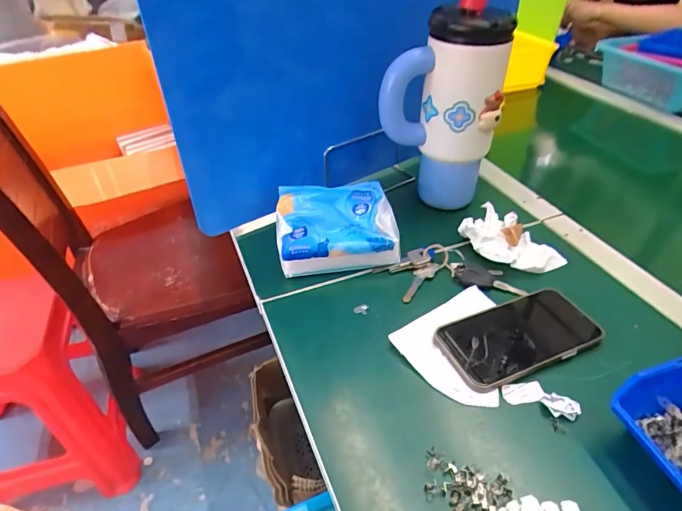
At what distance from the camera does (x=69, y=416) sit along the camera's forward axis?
34.62 inches

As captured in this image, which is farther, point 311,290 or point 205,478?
point 205,478

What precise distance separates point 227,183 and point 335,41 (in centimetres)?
26.2

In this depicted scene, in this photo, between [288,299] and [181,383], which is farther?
[181,383]

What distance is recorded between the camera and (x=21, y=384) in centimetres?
80.2

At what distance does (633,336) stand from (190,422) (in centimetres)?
106.1

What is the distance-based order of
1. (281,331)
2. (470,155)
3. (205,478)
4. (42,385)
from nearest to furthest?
(281,331) → (470,155) → (42,385) → (205,478)

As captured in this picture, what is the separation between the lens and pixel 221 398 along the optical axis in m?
1.203

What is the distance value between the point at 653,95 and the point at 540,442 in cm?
90.2

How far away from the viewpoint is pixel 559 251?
22.01 inches

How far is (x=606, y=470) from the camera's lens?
35.8 centimetres

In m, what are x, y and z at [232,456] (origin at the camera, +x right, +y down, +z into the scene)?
(-0.269, 0.496, 1.095)

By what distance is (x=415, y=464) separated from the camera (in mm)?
357

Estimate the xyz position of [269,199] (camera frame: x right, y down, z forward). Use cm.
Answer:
(-10.0, -7.8, 61.4)

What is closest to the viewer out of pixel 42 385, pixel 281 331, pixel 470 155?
pixel 281 331

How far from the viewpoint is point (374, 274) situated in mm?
536

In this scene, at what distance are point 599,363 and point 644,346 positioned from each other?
5.5 cm

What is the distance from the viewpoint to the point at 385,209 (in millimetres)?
522

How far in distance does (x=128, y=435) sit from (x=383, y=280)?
862 millimetres

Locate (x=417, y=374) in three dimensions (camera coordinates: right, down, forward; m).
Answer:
(0.073, 0.114, 0.422)

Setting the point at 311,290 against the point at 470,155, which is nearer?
the point at 311,290

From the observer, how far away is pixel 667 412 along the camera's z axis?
0.382m

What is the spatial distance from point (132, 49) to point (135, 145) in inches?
11.68
